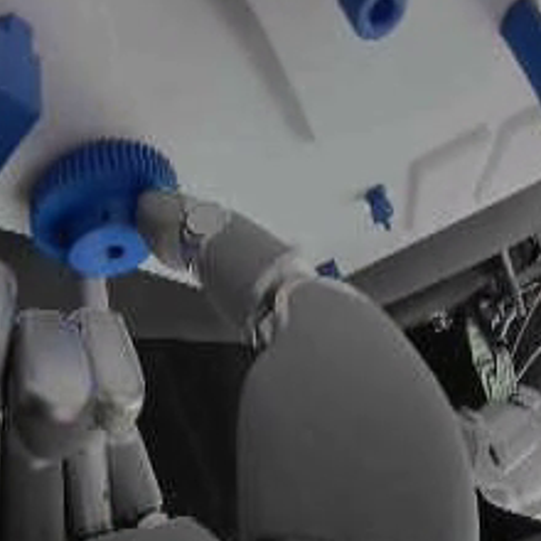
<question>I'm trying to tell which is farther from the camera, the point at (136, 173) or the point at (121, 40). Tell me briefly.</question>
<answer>The point at (136, 173) is further.</answer>
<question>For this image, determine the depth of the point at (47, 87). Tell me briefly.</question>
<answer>Its depth is about 7.5 cm.</answer>
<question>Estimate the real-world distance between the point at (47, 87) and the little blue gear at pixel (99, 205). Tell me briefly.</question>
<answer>Straight line: 3.8 cm.</answer>
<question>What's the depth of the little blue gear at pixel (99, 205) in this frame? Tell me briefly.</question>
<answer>Somewhere near 10.4 cm.</answer>
